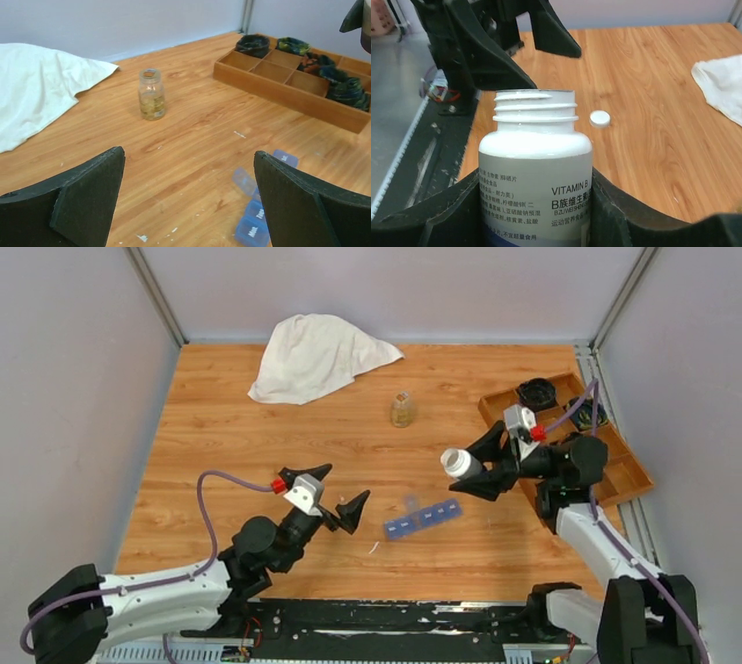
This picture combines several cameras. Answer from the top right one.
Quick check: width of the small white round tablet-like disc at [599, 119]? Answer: 40 mm
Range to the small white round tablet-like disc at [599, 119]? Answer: 509 mm
